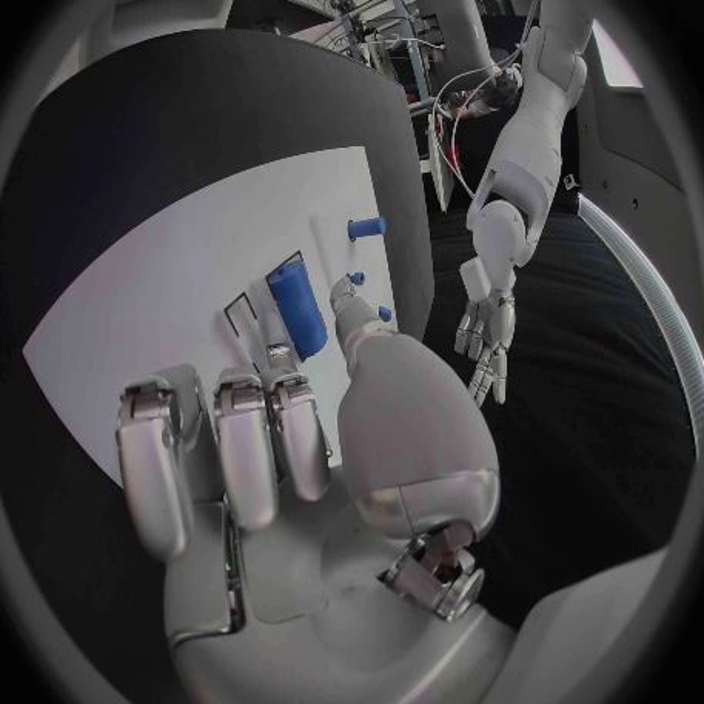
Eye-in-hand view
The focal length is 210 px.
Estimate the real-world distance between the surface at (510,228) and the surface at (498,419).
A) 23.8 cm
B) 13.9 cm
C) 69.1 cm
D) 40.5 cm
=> C) 69.1 cm
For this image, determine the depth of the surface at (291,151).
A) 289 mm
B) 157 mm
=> B) 157 mm
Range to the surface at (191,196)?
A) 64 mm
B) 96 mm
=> B) 96 mm
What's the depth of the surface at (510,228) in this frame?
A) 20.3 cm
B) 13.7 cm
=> A) 20.3 cm
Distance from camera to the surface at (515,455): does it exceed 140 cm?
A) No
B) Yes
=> A) No
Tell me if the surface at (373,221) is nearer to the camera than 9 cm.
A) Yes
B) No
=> B) No
